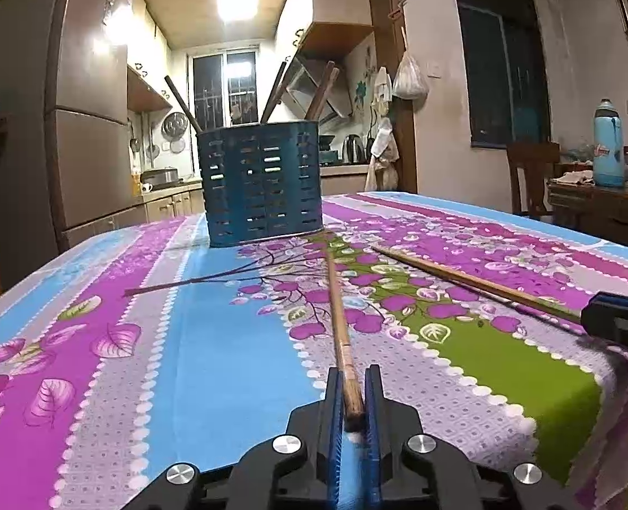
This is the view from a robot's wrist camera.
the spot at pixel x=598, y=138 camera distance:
94 centimetres
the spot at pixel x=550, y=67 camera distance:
176 centimetres
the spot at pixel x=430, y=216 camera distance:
49 centimetres
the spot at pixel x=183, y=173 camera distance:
343 centimetres
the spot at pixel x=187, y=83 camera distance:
329 centimetres
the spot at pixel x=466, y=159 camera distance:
170 centimetres
